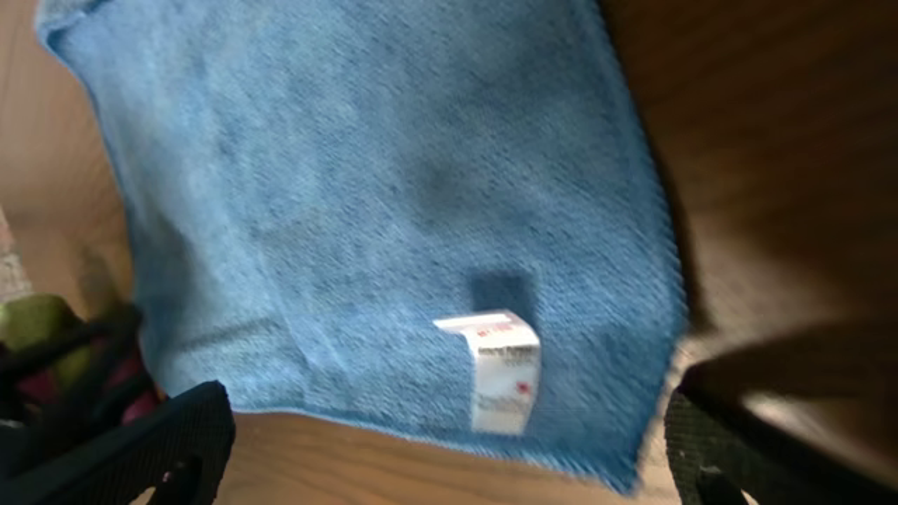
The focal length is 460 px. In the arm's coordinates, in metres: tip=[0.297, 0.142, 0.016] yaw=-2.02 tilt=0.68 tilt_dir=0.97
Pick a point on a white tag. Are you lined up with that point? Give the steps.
White tag: pixel (503, 341)
Where the gripper would land if lowered straight down: (508, 364)
Offset right in the image ≈ -0.003 m
Offset up in the image ≈ 0.005 m
Image right, in the arm's axes = (cos(yaw), sin(yaw)) = (cos(-2.02), sin(-2.02)) = (-0.434, -0.901)
Image up, in the arm's axes = (-sin(yaw), cos(yaw)) = (0.901, -0.434)
Move = offset right × image right + offset up × image up = -0.003 × (-0.434, -0.901) + 0.005 × (0.901, -0.434) = (0.006, 0.001) m
New position = tip + move = (0.297, 0.142) + (0.006, 0.001) = (0.303, 0.143) m
Length of the move = √(0.006² + 0.001²) = 0.006 m
Lined up (within 0.02 m)? 0.006 < 0.02, so yes
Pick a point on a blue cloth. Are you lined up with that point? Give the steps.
Blue cloth: pixel (379, 153)
Where the gripper would land if lowered straight down: (508, 364)
Offset right in the image ≈ -0.048 m
Offset up in the image ≈ 0.048 m
Image right, in the arm's axes = (cos(yaw), sin(yaw)) = (cos(-2.02), sin(-2.02)) = (-0.434, -0.901)
Image up, in the arm's axes = (-sin(yaw), cos(yaw)) = (0.901, -0.434)
Move = offset right × image right + offset up × image up = -0.048 × (-0.434, -0.901) + 0.048 × (0.901, -0.434) = (0.064, 0.022) m
New position = tip + move = (0.297, 0.142) + (0.064, 0.022) = (0.361, 0.164) m
Length of the move = √(0.064² + 0.022²) = 0.068 m
Lined up (within 0.02 m)? 0.068 ≥ 0.02, so no
